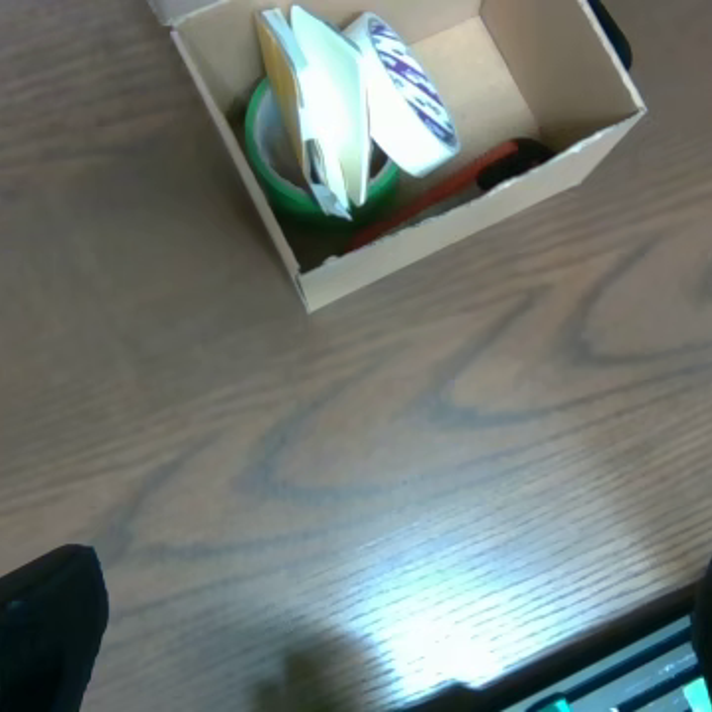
If the camera had to dodge the box located at (517, 56), which way should it dodge, right or left?
Left.
Turning the image 90 degrees counterclockwise, in which half would the box located at (517, 56) land, bottom or top?
Top.
